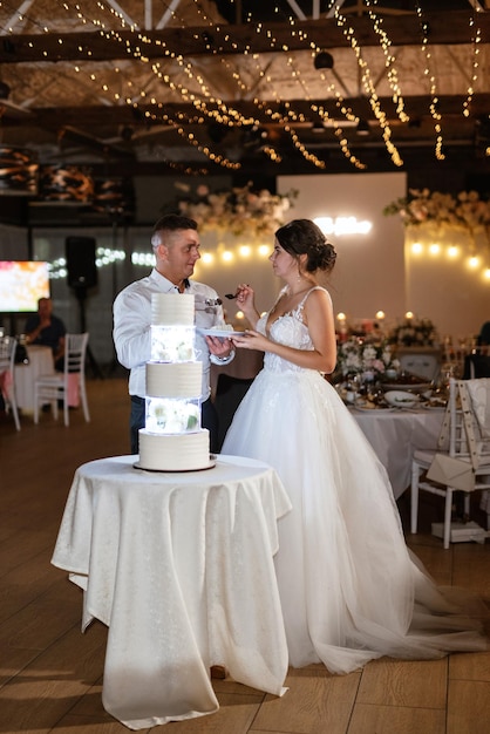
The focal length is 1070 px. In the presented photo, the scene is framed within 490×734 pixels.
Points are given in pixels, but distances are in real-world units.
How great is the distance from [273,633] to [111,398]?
11.9 meters

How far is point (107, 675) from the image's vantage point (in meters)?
3.57

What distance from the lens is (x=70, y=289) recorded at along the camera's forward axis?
19.8m

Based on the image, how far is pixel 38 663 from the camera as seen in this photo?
4.18 metres

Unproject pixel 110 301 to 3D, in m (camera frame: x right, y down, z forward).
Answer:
(-2.51, -1.22, 19.94)

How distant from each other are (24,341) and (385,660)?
31.8ft

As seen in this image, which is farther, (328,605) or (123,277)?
(123,277)

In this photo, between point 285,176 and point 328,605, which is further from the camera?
point 285,176

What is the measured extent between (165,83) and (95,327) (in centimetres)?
799

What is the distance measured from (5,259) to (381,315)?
8047 millimetres

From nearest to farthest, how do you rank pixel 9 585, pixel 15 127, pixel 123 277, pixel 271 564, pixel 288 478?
pixel 271 564 < pixel 288 478 < pixel 9 585 < pixel 15 127 < pixel 123 277

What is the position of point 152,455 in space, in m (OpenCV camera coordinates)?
(-0.32, 0.30, 3.67)

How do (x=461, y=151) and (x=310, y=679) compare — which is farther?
(x=461, y=151)

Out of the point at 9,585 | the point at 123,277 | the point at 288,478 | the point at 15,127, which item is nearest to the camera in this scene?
the point at 288,478

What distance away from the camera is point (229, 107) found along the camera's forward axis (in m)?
13.8

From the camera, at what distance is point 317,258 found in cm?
455

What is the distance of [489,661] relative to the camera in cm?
420

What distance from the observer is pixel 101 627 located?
15.3 ft

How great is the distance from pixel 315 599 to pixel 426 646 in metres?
0.52

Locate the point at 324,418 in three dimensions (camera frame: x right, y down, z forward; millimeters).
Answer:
(332, 214, 4473)

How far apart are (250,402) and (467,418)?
2.05 m

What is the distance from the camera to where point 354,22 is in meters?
9.62

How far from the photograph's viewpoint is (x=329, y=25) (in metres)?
9.66
